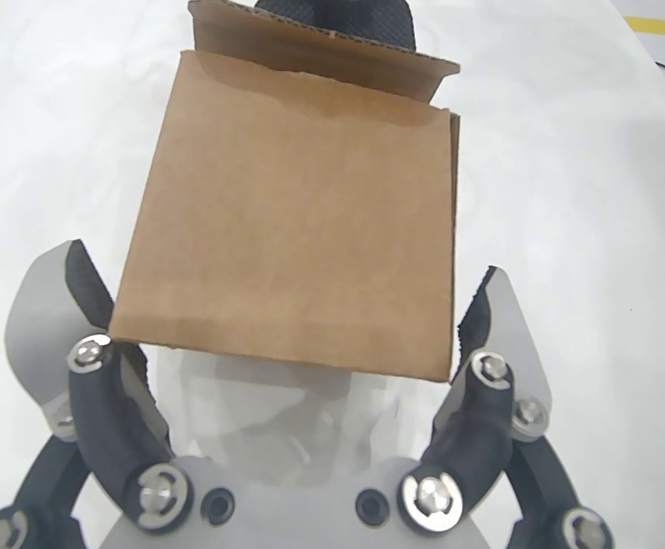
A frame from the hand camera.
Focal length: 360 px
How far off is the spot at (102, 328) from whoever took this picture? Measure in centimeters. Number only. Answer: 8.2
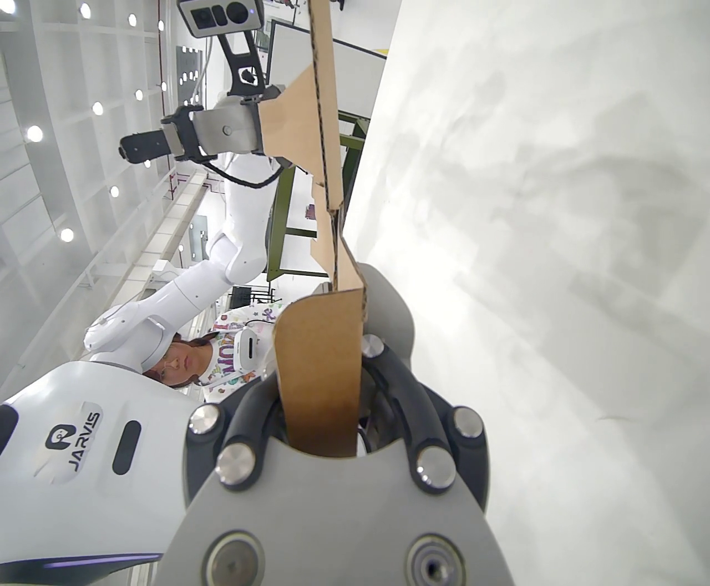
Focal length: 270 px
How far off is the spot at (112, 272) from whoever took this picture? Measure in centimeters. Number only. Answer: 522.3
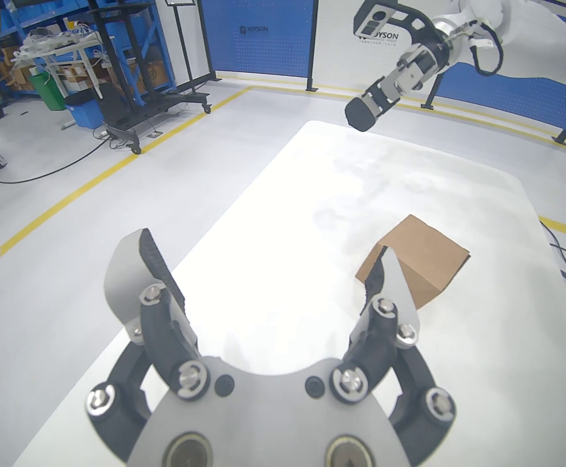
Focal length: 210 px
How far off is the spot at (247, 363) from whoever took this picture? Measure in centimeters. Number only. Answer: 23.2
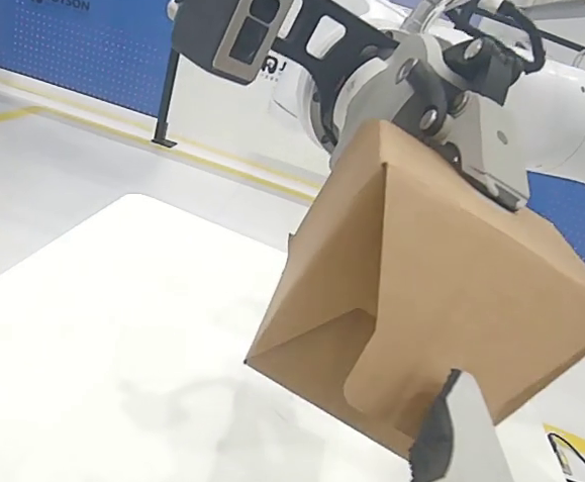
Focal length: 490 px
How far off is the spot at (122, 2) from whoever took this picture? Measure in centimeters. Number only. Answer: 300.9
